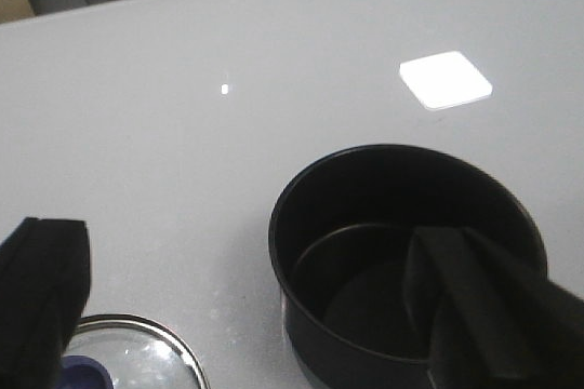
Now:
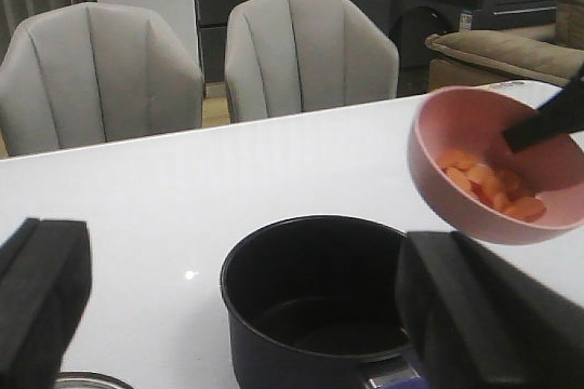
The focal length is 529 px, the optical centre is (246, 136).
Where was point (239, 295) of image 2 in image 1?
[287, 238]
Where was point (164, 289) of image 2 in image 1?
[202, 203]
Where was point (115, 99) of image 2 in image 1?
out of view
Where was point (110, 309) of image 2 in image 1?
[146, 228]
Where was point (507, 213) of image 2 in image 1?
out of view
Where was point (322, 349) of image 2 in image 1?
[378, 292]
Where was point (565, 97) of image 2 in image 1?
out of view
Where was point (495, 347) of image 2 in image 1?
on the gripper
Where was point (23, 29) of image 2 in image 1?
out of view
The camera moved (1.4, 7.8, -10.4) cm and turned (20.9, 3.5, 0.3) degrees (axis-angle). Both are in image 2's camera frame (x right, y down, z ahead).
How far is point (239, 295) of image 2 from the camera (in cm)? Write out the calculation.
In image 1: (287, 238)
Lens distortion: small
With the camera's turn undone = (287, 238) rotated by (-20.9, -3.5, -0.3) degrees = (259, 463)
Parallax in y = 463 - 295 = 168 px
Pixels from centre = 463 - 136 = 327 px
Depth = (focal length * move down - pixels from centre * move ahead) / parallax = (529 * 7.8 - 327 * (-10.4)) / 168 = (4126.2 - (-3400.8)) / 168 = 7527 / 168 = 44.8 cm
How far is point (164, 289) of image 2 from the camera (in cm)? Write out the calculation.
In image 1: (202, 203)
Lens distortion: small
With the camera's turn undone = (202, 203) rotated by (-20.9, -3.5, -0.3) degrees = (162, 421)
Parallax in y = 421 - 289 = 132 px
Pixels from centre = 421 - 136 = 285 px
Depth = (focal length * move down - pixels from centre * move ahead) / parallax = (529 * 7.8 - 285 * (-10.4)) / 132 = (4126.2 - (-2964)) / 132 = 7090.2 / 132 = 53.7 cm
